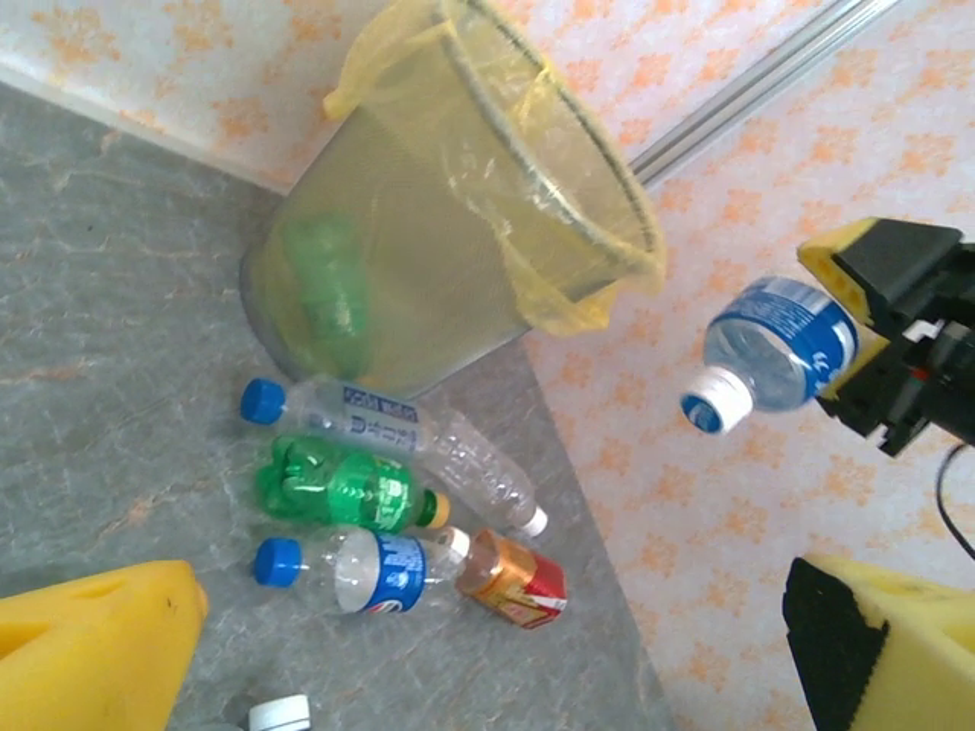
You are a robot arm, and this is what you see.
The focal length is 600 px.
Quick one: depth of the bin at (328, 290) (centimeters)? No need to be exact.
46 centimeters
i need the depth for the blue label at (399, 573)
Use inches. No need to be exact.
16 inches
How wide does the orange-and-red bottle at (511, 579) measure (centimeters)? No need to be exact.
6 centimeters
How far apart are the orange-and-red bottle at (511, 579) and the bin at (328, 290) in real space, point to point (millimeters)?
284 millimeters
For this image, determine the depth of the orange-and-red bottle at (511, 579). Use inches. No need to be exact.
20 inches
